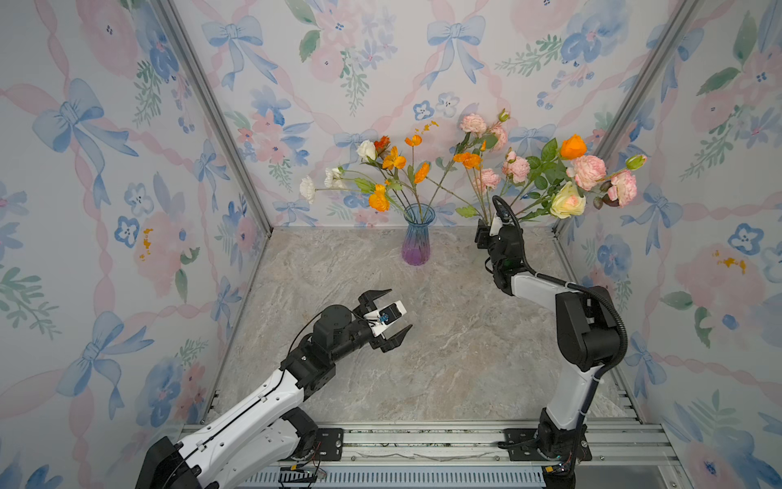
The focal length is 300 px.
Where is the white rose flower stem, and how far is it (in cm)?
(367, 149), 83.8 cm
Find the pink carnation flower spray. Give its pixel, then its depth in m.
(496, 139), 0.910 m
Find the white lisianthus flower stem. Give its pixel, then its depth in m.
(336, 177), 0.813 m
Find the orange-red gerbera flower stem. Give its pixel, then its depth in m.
(381, 147), 0.883 m
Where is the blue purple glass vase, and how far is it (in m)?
(416, 251), 1.083 m
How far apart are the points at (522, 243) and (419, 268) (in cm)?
43.7
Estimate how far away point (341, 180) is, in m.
0.820
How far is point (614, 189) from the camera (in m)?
0.625
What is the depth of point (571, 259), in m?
1.194
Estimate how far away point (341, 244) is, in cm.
118.5
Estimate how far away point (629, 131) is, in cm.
90.3
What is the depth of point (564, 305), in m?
0.539
